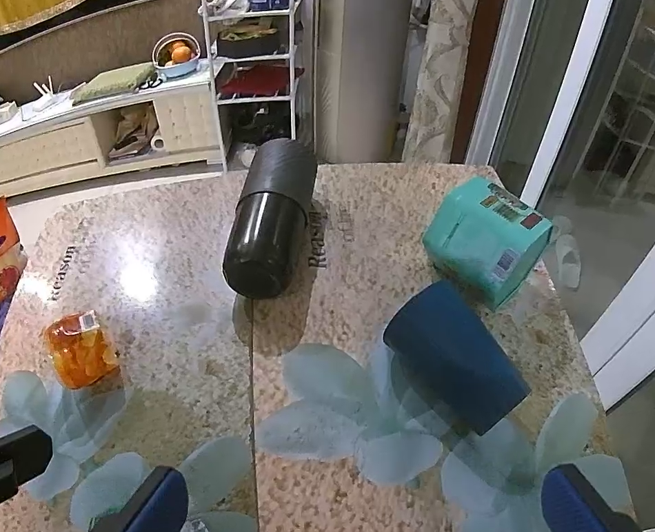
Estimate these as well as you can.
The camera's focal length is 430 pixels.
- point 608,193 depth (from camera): 1.74m
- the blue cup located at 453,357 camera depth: 0.30m
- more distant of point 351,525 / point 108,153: point 108,153
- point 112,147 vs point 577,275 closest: point 577,275
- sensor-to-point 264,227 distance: 0.39m
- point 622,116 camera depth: 1.50m
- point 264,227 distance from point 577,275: 1.45m
